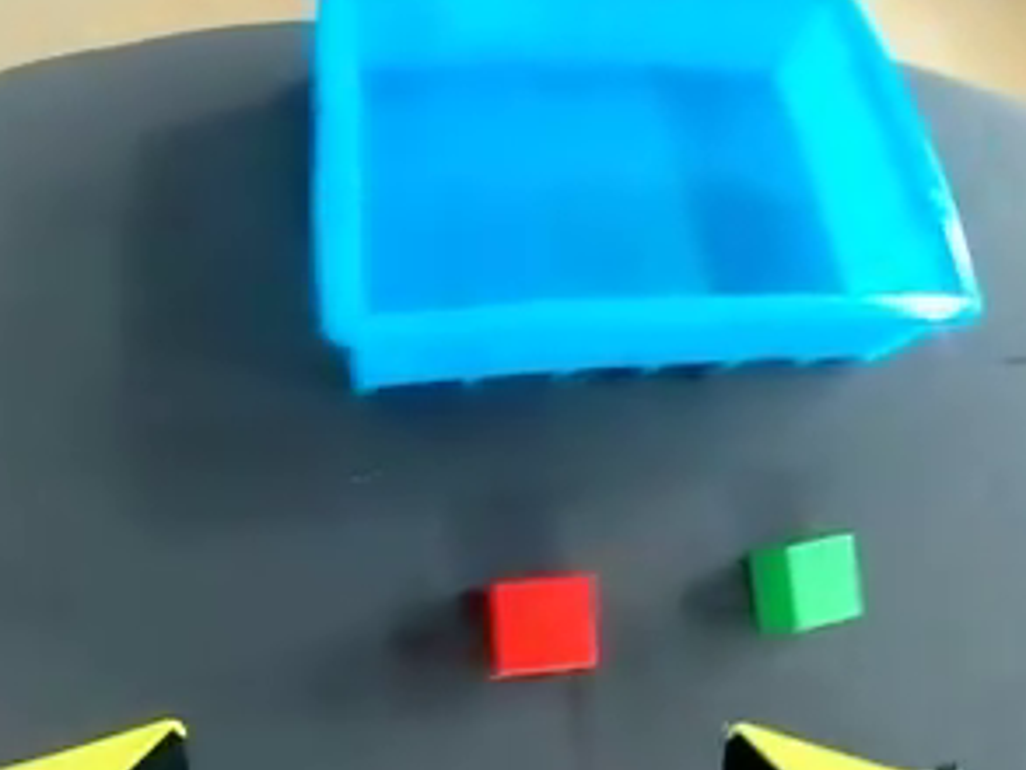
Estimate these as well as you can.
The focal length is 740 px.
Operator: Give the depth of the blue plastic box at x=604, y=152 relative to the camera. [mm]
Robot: Roughly 286 mm.
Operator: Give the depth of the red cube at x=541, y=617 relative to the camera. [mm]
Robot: Roughly 225 mm.
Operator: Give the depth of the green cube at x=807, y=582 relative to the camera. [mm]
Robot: Roughly 231 mm.
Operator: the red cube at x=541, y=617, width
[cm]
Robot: Roughly 3 cm.
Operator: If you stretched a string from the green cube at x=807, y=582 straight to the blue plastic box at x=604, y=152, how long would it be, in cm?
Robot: Roughly 19 cm.
